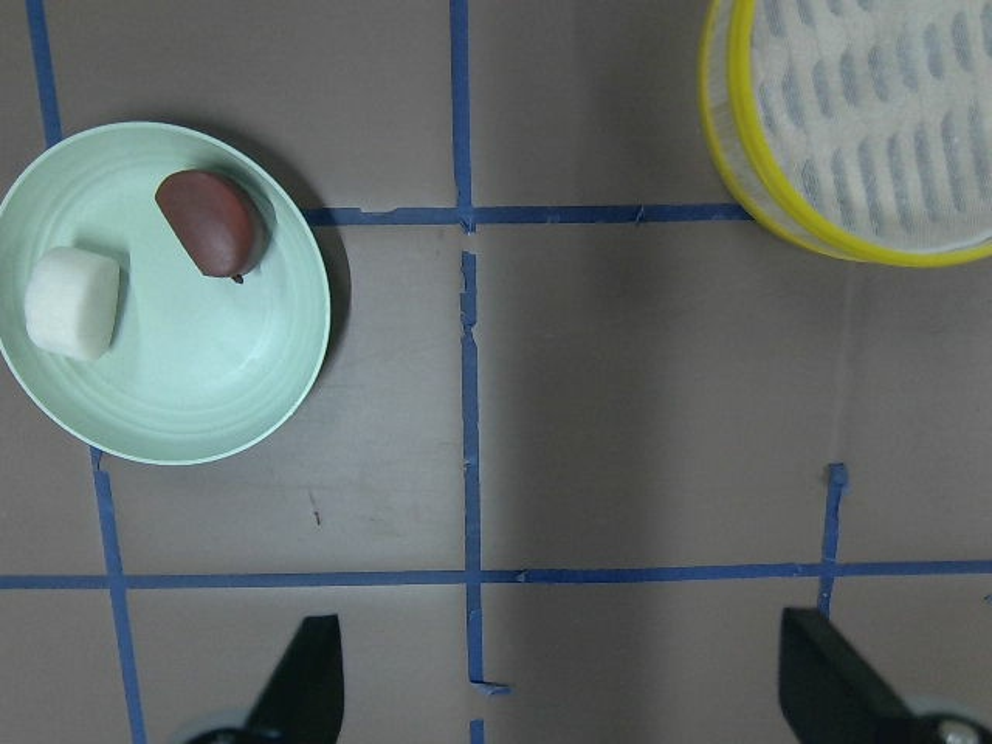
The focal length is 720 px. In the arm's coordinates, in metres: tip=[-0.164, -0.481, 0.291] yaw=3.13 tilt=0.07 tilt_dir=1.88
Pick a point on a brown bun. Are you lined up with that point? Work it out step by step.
Brown bun: pixel (208, 220)
Where the gripper would land: (512, 381)
Error right in the picture ≈ -0.165 m
Error up in the picture ≈ 0.102 m
Picture right, in the arm's axes = (cos(yaw), sin(yaw)) = (cos(3.13), sin(3.13)) = (-1.000, 0.012)
Picture up, in the arm's axes = (-sin(yaw), cos(yaw)) = (-0.012, -1.000)
Move = error right * picture right + error up * picture up = -0.165 * (-1.000, 0.012) + 0.102 * (-0.012, -1.000) = (0.164, -0.104) m
Target = tip + move = (-0.164, -0.481) + (0.164, -0.104) = (0.000, -0.585) m
Length of the move = sqrt(0.164^2 + (-0.104)^2) = 0.194 m
Lined up (within 0.02 m)? 0.194 >= 0.02, so no
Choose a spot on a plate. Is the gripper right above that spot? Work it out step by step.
Plate: pixel (234, 389)
Where the gripper would land: (512, 381)
Error right in the picture ≈ -0.174 m
Error up in the picture ≈ 0.000 m
Picture right, in the arm's axes = (cos(yaw), sin(yaw)) = (cos(3.13), sin(3.13)) = (-1.000, 0.012)
Picture up, in the arm's axes = (-sin(yaw), cos(yaw)) = (-0.012, -1.000)
Move = error right * picture right + error up * picture up = -0.174 * (-1.000, 0.012) + 0.000 * (-0.012, -1.000) = (0.174, -0.002) m
Target = tip + move = (-0.164, -0.481) + (0.174, -0.002) = (0.010, -0.483) m
Length of the move = sqrt(0.174^2 + (-0.002)^2) = 0.174 m
Lined up (within 0.02 m)? 0.174 >= 0.02, so no
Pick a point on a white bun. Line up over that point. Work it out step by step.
White bun: pixel (72, 303)
Where the gripper would land: (512, 381)
Error right in the picture ≈ -0.248 m
Error up in the picture ≈ 0.058 m
Picture right, in the arm's axes = (cos(yaw), sin(yaw)) = (cos(3.13), sin(3.13)) = (-1.000, 0.012)
Picture up, in the arm's axes = (-sin(yaw), cos(yaw)) = (-0.012, -1.000)
Move = error right * picture right + error up * picture up = -0.248 * (-1.000, 0.012) + 0.058 * (-0.012, -1.000) = (0.247, -0.061) m
Target = tip + move = (-0.164, -0.481) + (0.247, -0.061) = (0.083, -0.542) m
Length of the move = sqrt(0.247^2 + (-0.061)^2) = 0.254 m
Already lined up (within 0.02 m)? 0.254 >= 0.02, so no
